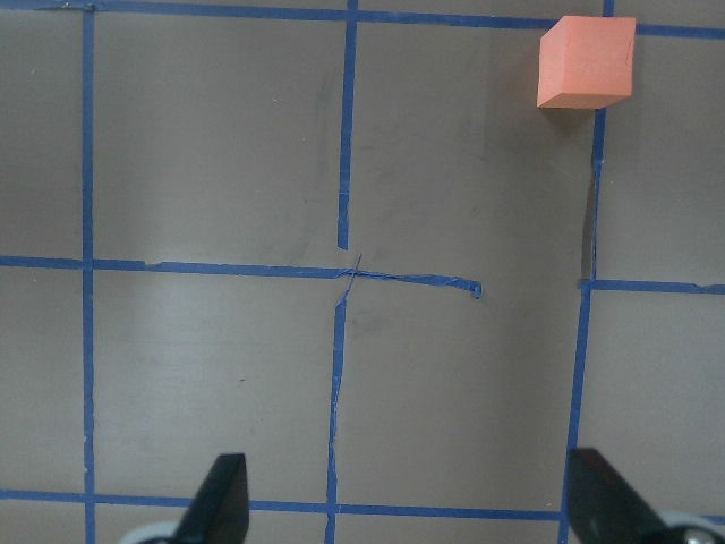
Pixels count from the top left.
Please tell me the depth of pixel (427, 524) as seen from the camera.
The camera is 53.6 centimetres from pixel (427, 524).

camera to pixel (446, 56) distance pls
The depth is 48.5 centimetres.

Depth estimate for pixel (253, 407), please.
I'd estimate 52.2 centimetres.

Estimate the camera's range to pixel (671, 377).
Its depth is about 51.9 centimetres.

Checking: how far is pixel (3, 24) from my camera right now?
It's roughly 48.0 centimetres from the lens.

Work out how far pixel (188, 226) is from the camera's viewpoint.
About 50.2 centimetres.

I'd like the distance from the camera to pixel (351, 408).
About 52.2 centimetres.

